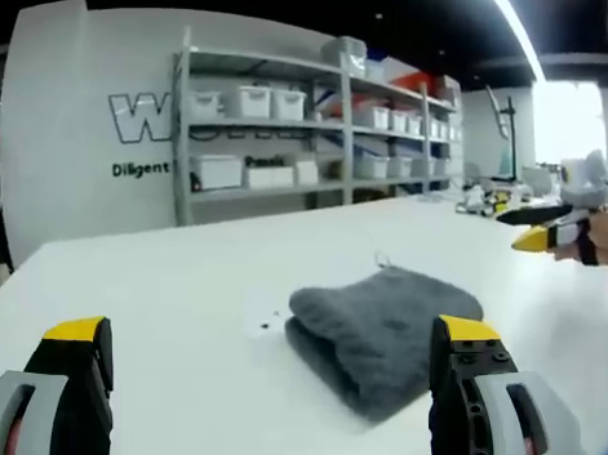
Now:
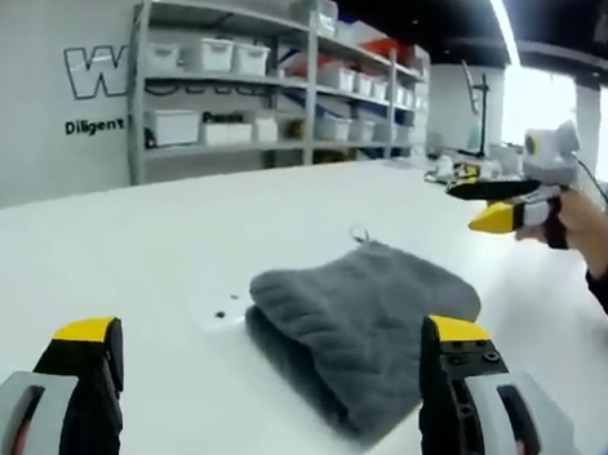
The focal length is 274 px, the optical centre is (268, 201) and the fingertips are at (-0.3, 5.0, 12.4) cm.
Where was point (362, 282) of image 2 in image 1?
[378, 296]
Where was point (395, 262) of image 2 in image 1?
[407, 280]
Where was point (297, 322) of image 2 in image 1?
[323, 323]
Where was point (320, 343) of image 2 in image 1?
[340, 338]
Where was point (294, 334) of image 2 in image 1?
[321, 331]
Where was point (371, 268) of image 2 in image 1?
[386, 286]
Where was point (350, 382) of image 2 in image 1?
[362, 365]
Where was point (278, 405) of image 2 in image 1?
[307, 394]
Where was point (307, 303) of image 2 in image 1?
[333, 310]
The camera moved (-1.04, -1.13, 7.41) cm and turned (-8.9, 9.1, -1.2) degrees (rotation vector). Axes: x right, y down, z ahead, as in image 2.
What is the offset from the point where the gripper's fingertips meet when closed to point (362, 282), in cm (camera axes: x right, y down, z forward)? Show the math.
In image 1: (378, 296)
Lens distortion: too large to triangulate
Estimated depth ≈ 22.9 cm
Right of the camera ≈ 8.5 cm
Down from the camera ≈ 7.3 cm
Offset = (right, down, depth) - fingertips = (8.5, 7.3, 22.9) - (-0.3, 5.0, 12.4) = (8.8, 2.3, 10.5) cm
If I closed now, would that point be between the fingertips? no
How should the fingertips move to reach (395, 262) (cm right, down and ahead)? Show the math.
In image 1: (407, 280)
Lens distortion: too large to triangulate
Estimated depth ≈ 26.3 cm
Right of the camera ≈ 13.5 cm
Down from the camera ≈ 6.4 cm
Offset = (right, down, depth) - fingertips = (13.5, 6.4, 26.3) - (-0.3, 5.0, 12.4) = (13.8, 1.4, 13.9) cm
If I closed now, would that point be between the fingertips? no
